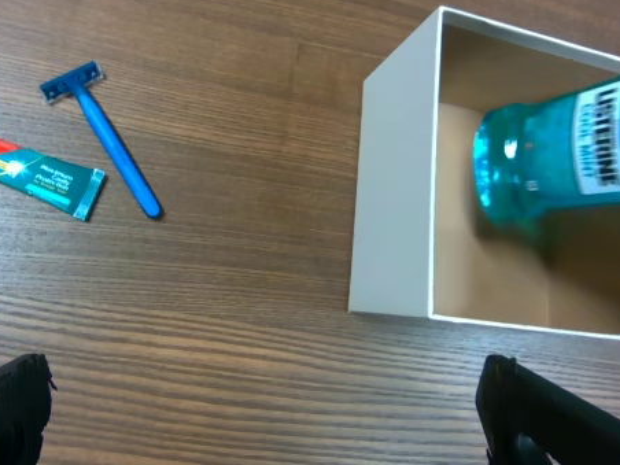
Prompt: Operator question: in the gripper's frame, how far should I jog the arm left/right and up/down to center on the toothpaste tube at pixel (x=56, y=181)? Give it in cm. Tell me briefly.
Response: Move 13.3 cm left and 3.0 cm down.

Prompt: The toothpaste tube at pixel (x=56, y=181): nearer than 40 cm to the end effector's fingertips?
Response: Yes.

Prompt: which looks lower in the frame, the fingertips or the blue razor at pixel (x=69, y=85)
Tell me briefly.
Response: The fingertips are lower in the frame.

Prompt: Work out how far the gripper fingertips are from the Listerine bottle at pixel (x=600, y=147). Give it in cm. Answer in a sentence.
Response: The distance separating the Listerine bottle at pixel (x=600, y=147) from the fingertips is 22.7 cm.

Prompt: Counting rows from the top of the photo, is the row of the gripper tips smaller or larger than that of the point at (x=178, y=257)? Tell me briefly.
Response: The row number is larger for the gripper tips.

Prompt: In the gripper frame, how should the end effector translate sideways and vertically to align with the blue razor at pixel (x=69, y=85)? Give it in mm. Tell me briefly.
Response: Go 131 mm left and 22 mm up.

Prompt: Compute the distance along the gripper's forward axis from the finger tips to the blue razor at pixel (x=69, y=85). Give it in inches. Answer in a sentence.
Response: The along-axis distance from the fingertips to the blue razor at pixel (x=69, y=85) works out to 9.1 in.

